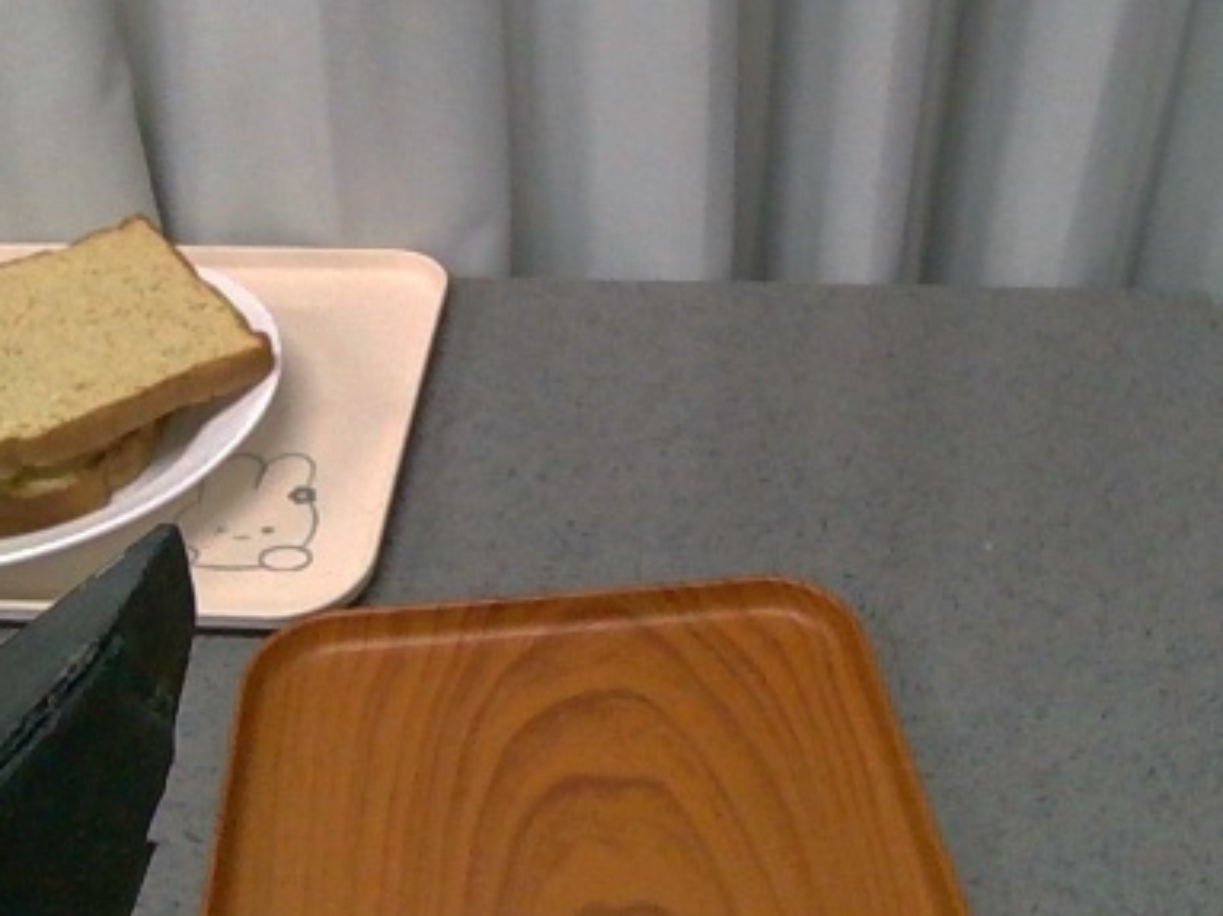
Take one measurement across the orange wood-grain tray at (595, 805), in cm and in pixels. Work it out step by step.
True size ≈ 22.0 cm
Edges: (225, 799), (924, 799)
Size in pixels = 924 - 225 = 699 px
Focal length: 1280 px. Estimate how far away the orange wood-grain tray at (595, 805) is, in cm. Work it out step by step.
Depth = focal length × true size / size in pixels = 1280 × 22.0 / 699 = 40.3 cm
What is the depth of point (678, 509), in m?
0.527
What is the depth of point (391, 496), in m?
0.530
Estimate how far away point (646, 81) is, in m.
0.640
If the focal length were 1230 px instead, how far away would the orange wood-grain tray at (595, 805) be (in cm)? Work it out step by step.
Depth = focal length × true size / size in pixels = 1230 × 22.0 / 699 = 38.7 cm
